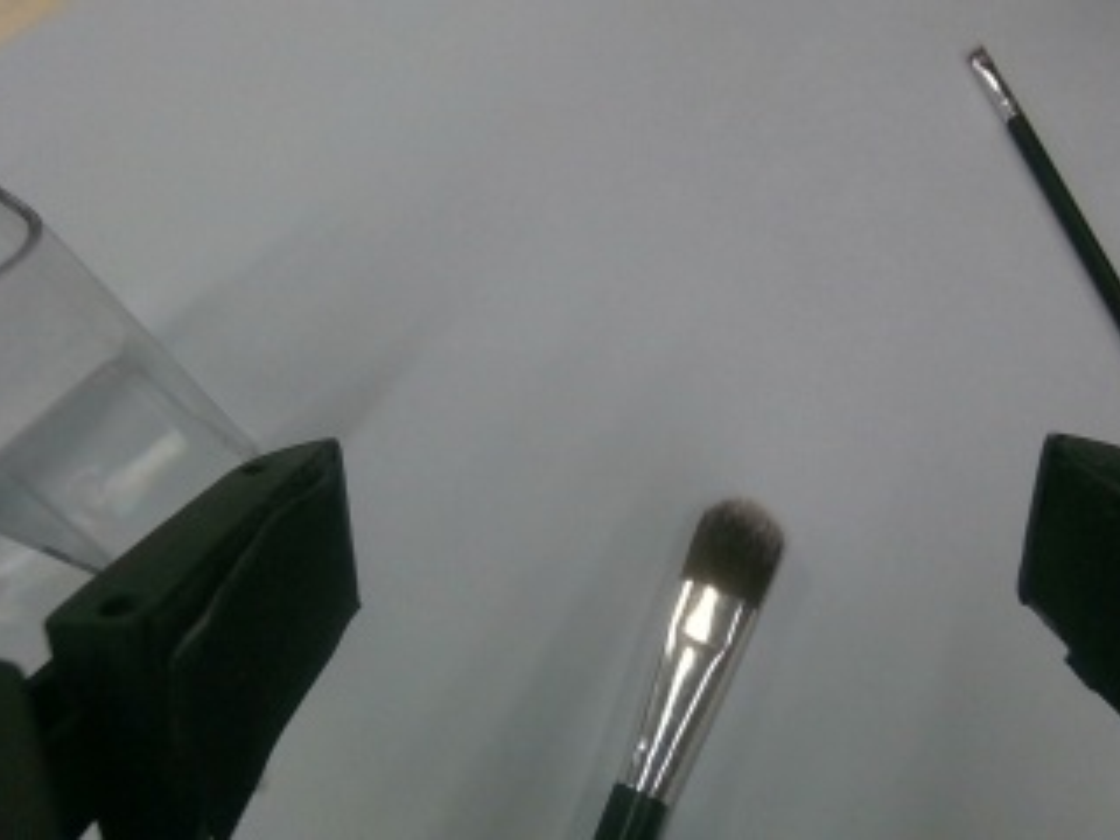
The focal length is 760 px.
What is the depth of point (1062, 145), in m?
0.248
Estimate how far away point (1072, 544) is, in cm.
8.3
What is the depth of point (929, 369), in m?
0.208
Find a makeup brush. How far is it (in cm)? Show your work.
Pixel: (733, 558)
Endpoints: (658, 665), (724, 687)
Span in the image = sqrt((724 - 658)**2 + (687 - 665)**2) = 70 px
Actual span ~ 1.6 cm
Depth = focal length * actual span / span in the image = 760 * 1.6 / 70 = 17.4 cm
